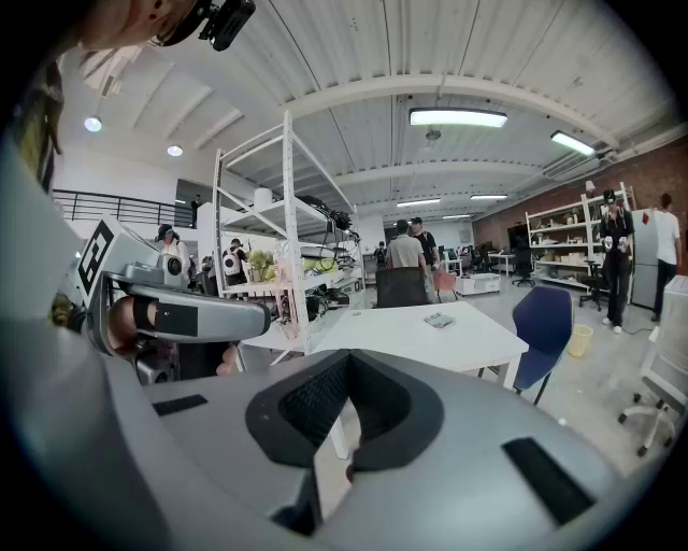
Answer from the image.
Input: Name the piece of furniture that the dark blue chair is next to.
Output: The dark blue chair is next to a white table.
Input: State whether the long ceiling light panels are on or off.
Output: The long ceiling light panels are on.
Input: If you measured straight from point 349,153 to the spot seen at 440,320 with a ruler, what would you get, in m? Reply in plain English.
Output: Measured point to point, point 349,153 and the spot seen at 440,320 are 2.868 meters apart.
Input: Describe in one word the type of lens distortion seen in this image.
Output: Fisheye
